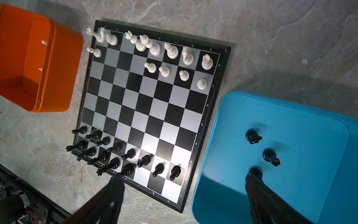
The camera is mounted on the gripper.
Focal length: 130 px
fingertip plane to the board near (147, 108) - 6.0 in
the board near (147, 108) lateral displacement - left 2.6 in
